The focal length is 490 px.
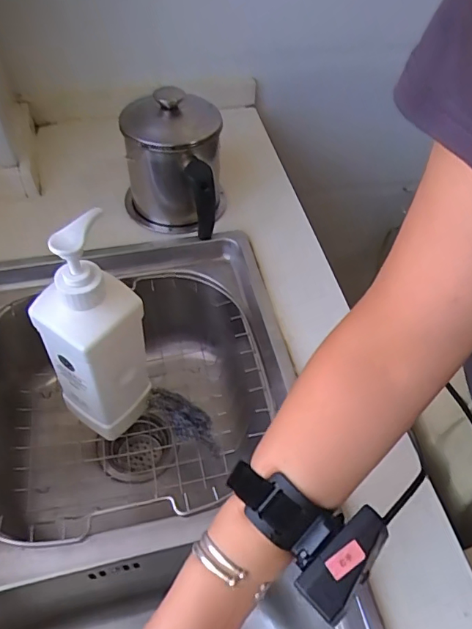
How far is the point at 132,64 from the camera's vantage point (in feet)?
1.936

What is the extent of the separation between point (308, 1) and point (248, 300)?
0.650 meters

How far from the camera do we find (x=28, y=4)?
0.445m

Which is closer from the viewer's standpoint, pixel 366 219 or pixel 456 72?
pixel 456 72

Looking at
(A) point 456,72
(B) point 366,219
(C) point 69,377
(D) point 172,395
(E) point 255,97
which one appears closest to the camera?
(A) point 456,72

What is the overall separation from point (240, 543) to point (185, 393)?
0.320 m

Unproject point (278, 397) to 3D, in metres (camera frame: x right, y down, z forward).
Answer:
(0.045, 0.088, 0.524)

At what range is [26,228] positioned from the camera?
694 millimetres

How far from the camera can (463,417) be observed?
440 millimetres

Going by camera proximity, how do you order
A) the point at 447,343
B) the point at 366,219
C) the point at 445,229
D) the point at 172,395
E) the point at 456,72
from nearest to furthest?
1. the point at 456,72
2. the point at 445,229
3. the point at 447,343
4. the point at 172,395
5. the point at 366,219

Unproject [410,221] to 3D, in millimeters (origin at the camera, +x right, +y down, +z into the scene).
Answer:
(99, -53, 280)

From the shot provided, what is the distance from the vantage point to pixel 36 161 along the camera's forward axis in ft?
2.146

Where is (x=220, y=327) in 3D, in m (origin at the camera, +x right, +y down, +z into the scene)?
(-0.022, 0.018, 0.678)

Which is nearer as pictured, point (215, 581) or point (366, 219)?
point (215, 581)

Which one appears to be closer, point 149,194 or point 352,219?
point 149,194

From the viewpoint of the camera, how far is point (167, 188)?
631mm

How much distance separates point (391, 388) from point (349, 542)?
10.1cm

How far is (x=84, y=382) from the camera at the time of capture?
1.616 feet

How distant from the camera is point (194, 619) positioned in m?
0.305

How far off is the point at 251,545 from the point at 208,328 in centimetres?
40.3

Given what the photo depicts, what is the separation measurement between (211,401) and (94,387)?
17.8 cm

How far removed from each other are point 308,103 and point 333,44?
160 mm

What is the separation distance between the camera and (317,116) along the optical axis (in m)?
1.029
